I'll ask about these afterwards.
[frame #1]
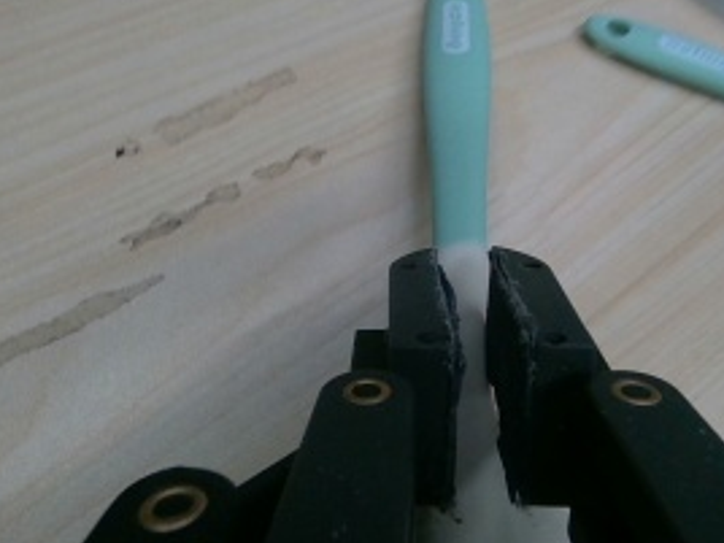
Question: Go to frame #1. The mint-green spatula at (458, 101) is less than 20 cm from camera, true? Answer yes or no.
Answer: Yes.

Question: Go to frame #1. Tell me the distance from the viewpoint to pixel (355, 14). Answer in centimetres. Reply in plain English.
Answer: The estimated depth of pixel (355, 14) from the camera is 17.1 cm.

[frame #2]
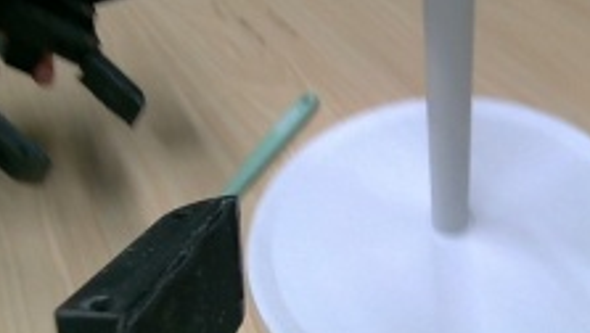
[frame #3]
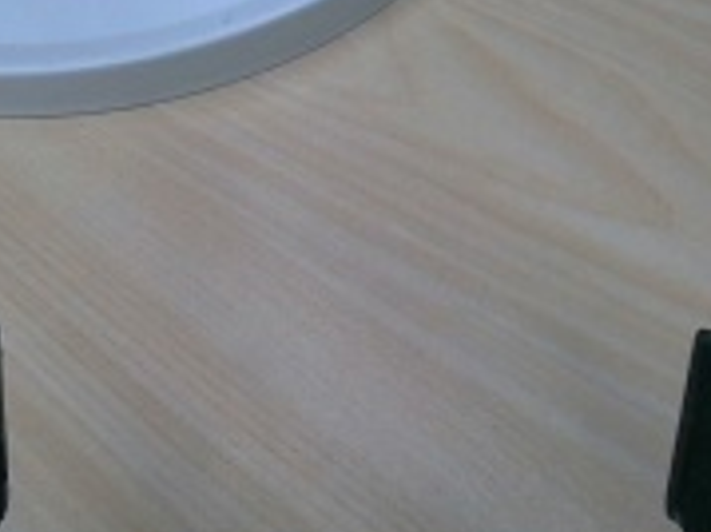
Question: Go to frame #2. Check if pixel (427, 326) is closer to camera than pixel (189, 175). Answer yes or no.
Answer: Yes.

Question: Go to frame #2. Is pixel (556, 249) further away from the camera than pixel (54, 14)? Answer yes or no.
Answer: No.

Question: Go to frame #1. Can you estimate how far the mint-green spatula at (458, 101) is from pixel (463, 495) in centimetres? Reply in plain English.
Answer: As the crow flies, pixel (463, 495) to the mint-green spatula at (458, 101) is 9.0 cm.

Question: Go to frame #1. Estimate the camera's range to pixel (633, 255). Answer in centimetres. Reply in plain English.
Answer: The z-distance from the camera to pixel (633, 255) is 14.3 cm.

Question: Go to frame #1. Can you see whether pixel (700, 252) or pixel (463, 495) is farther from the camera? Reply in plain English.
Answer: From the camera's viewpoint, the farther of pixel (700, 252) and pixel (463, 495) is pixel (700, 252).

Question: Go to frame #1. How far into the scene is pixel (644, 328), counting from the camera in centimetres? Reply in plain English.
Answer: The depth of pixel (644, 328) is 13.5 cm.

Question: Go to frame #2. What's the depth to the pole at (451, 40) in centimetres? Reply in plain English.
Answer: The depth of the pole at (451, 40) is 20.4 cm.

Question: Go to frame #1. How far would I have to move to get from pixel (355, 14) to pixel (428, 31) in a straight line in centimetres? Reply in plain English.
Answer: Measured in 3D, the distance from pixel (355, 14) to pixel (428, 31) is 2.4 cm.

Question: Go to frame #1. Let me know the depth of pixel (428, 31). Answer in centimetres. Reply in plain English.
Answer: The distance between the lens and pixel (428, 31) is 16.2 cm.

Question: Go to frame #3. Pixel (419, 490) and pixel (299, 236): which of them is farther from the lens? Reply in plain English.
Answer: Depth comparison of pixel (419, 490) and pixel (299, 236): the farther is pixel (299, 236).

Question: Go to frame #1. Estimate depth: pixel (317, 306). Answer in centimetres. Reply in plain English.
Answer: The depth of pixel (317, 306) is 13.5 cm.

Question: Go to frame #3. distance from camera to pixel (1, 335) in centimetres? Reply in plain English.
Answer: Pixel (1, 335) lies at roughly 15.3 cm from the camera.

